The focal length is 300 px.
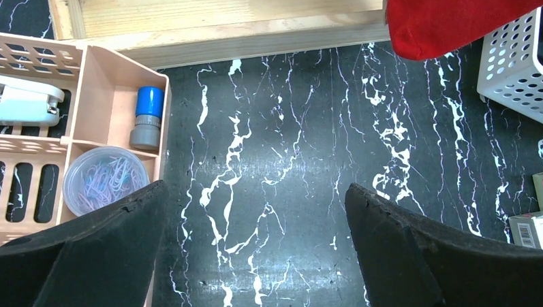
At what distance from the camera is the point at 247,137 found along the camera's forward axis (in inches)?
13.64

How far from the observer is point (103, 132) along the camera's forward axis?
29.1 centimetres

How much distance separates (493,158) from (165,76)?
45.8 cm

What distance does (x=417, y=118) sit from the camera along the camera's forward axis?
1.347 ft

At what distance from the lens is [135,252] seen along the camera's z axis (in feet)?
0.350

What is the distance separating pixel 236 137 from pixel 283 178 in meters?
0.073

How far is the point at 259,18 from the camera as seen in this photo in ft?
1.208

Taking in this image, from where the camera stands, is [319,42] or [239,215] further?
[319,42]

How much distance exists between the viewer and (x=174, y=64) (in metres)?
0.331

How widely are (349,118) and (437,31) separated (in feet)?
0.586

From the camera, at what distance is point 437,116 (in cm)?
42.0

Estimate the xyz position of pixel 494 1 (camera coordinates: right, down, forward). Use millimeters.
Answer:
(140, -95, 187)

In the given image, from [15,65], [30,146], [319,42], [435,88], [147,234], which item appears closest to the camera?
[147,234]

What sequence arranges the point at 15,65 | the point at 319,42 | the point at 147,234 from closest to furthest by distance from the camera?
the point at 147,234 → the point at 15,65 → the point at 319,42

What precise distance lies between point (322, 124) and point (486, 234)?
0.901ft

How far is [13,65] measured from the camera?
274 millimetres

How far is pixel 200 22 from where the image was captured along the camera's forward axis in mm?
348

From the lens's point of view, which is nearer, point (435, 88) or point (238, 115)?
point (238, 115)

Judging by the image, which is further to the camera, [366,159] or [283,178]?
[366,159]

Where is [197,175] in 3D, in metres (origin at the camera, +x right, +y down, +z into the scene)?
(-0.083, 0.024, 0.325)

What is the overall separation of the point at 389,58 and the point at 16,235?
48.1cm

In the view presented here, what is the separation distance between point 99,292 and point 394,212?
0.096 m

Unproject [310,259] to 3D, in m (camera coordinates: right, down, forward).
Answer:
(0.045, 0.122, 0.341)
